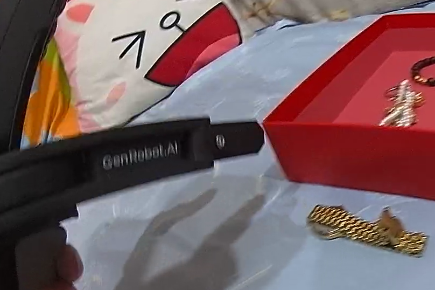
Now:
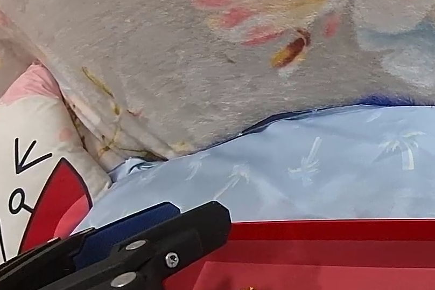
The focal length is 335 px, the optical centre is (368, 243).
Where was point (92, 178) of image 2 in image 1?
[244, 25]
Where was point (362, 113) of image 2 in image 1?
out of view
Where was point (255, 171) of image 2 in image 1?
hidden
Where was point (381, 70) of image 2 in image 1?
out of view
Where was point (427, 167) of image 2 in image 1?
out of view
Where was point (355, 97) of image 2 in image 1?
out of view
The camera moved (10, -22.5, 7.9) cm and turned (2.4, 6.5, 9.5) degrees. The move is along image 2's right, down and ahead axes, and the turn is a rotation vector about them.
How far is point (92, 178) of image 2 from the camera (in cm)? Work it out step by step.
Same point in image 1: (244, 25)
Lens distortion: too large to triangulate
Depth ≈ 39.0 cm
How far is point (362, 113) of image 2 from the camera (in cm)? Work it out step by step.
Same point in image 1: out of view, so can't triangulate
Depth ≈ 32.0 cm
